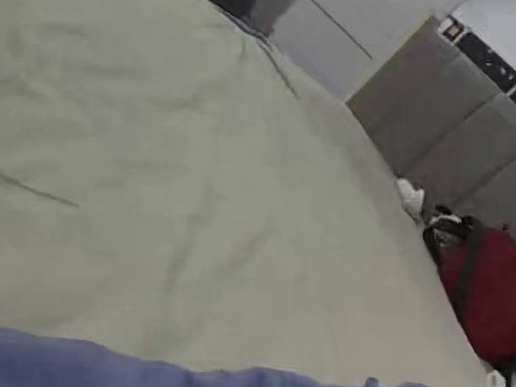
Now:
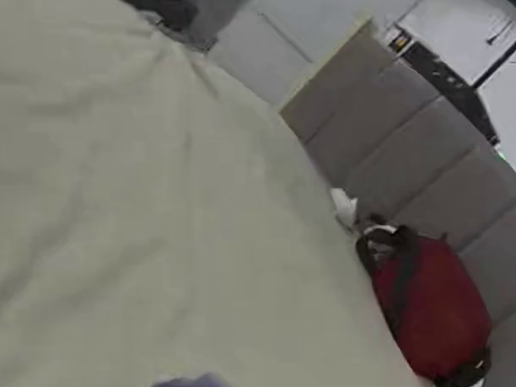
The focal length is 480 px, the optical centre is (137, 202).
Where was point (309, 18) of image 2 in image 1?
[364, 8]
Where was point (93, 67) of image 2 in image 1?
[196, 63]
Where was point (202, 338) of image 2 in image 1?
[318, 311]
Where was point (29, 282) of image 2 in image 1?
[192, 259]
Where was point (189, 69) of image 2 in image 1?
[268, 63]
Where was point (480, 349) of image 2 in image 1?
out of view
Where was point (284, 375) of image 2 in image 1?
[379, 347]
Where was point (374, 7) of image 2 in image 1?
out of view
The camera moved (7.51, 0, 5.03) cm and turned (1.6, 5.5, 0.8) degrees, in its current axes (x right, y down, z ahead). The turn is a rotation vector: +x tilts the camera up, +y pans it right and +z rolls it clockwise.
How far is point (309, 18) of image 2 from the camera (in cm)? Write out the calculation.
Same point in image 1: (364, 8)
Lens distortion: too large to triangulate
Estimated depth ≈ 313.5 cm
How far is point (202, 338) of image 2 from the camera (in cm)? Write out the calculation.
Same point in image 1: (318, 311)
Lens distortion: too large to triangulate
Estimated depth ≈ 37.6 cm
